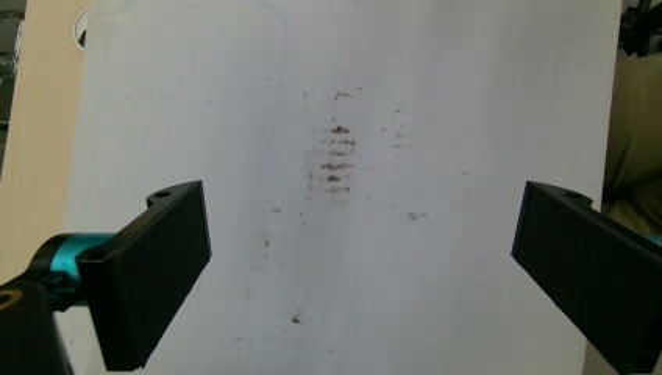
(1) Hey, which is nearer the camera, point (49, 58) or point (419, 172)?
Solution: point (419, 172)
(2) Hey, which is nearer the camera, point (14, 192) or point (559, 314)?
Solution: point (559, 314)
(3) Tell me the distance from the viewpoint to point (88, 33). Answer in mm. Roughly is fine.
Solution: 337
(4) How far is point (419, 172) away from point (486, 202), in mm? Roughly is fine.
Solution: 65
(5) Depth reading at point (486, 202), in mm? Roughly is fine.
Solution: 305
